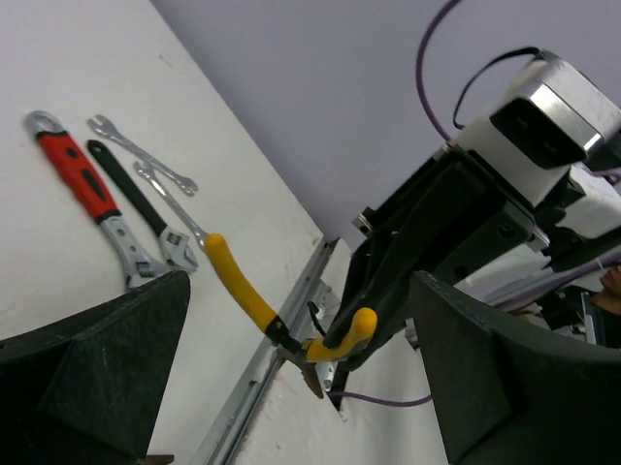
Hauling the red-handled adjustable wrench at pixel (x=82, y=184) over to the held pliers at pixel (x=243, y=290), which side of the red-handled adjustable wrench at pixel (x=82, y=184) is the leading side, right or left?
Right
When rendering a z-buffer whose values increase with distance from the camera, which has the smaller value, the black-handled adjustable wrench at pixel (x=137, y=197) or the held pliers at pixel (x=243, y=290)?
The held pliers
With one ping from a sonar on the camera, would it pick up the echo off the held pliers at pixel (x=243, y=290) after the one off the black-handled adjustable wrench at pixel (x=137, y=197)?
No
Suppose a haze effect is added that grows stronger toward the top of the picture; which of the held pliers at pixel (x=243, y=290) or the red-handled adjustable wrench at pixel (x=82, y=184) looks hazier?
The red-handled adjustable wrench
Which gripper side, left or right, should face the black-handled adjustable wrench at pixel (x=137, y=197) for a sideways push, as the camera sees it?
Left
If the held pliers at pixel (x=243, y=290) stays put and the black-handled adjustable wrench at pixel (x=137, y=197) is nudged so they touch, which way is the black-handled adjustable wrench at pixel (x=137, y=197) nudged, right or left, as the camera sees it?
Right
